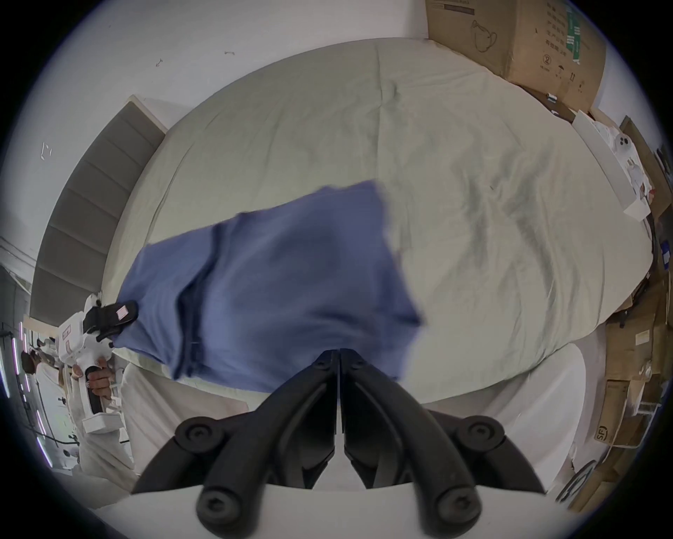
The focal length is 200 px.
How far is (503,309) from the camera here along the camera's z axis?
13.5 centimetres

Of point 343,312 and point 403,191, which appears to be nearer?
point 343,312

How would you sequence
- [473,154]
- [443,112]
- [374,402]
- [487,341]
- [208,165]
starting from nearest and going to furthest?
[374,402] → [487,341] → [473,154] → [443,112] → [208,165]

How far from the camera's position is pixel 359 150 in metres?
0.218

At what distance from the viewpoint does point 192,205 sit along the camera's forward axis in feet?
0.906

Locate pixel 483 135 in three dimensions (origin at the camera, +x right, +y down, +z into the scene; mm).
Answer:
(208, -190, 188)

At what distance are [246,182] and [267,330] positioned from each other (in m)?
0.213

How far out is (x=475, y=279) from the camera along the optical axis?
149 mm

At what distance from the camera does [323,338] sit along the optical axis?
15.2 centimetres

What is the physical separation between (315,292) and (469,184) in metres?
0.198

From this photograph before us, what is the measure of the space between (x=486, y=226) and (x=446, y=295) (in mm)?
85

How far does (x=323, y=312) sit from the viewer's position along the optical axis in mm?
155

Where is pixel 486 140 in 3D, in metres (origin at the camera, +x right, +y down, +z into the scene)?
(0.208, -0.179, 0.185)

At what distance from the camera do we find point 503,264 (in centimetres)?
14.4

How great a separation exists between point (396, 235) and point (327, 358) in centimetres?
12.7

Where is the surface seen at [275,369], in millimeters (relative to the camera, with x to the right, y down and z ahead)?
(-52, 85, 151)

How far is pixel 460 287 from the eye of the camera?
0.151 metres

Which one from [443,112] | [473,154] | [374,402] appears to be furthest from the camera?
[443,112]

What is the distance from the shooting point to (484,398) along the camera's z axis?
5.17 inches

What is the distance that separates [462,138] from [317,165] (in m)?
0.200

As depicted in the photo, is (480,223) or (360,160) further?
(360,160)

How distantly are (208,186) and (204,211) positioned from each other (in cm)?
6.0
